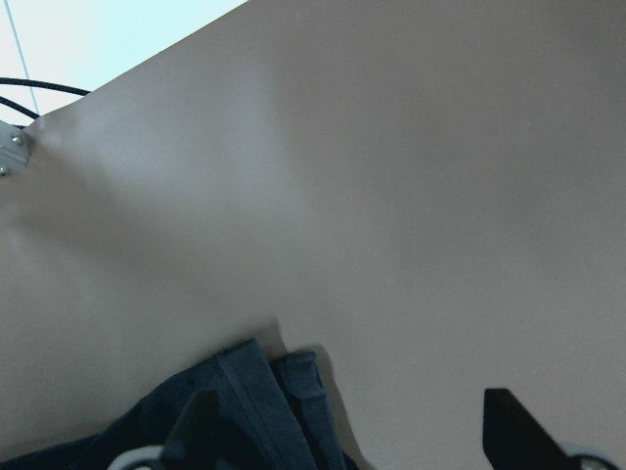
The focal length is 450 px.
Can you tell how far the spot at (x=318, y=113) is from the camera?
29.4 centimetres.
Estimate how far from the lens the spot at (x=39, y=247) is.
31.3 centimetres.
Camera distance of the spot at (x=541, y=137)?
26.1 centimetres.
